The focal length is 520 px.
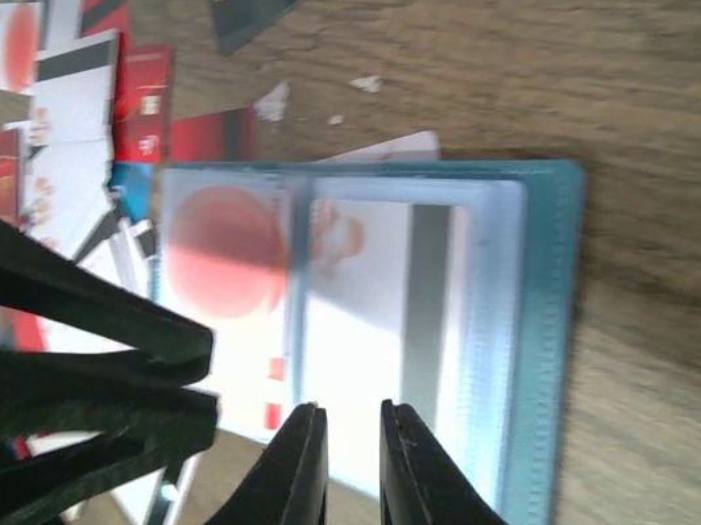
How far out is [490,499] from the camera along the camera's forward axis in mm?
137

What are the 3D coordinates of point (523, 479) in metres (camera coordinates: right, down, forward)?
(0.045, 0.057, 0.135)

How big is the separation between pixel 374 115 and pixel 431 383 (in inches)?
3.36

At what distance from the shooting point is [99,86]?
251 mm

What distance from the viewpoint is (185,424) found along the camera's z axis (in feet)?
0.370

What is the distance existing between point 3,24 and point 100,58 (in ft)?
0.441

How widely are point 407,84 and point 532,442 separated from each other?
0.356 feet

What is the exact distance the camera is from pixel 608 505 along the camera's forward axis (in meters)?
0.130

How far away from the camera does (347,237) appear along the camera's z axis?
15.6cm

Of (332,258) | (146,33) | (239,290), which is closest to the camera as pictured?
(332,258)

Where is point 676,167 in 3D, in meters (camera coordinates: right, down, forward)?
(0.076, -0.022, 0.118)

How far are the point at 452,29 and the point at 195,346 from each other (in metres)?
0.115

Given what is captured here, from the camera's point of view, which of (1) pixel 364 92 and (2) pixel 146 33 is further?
(2) pixel 146 33

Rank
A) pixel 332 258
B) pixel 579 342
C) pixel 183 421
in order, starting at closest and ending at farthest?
pixel 183 421 < pixel 579 342 < pixel 332 258

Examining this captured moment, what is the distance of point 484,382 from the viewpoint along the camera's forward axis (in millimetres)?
134

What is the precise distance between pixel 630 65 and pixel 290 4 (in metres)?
0.118

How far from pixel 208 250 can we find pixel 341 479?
9.3 cm

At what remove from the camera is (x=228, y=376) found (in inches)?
7.47

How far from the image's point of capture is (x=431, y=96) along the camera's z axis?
0.153 meters

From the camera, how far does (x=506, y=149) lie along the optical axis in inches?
5.55

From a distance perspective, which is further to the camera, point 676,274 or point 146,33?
point 146,33

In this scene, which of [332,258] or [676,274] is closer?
[676,274]

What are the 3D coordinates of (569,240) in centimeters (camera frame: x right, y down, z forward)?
(5.4, -0.6, 12.8)
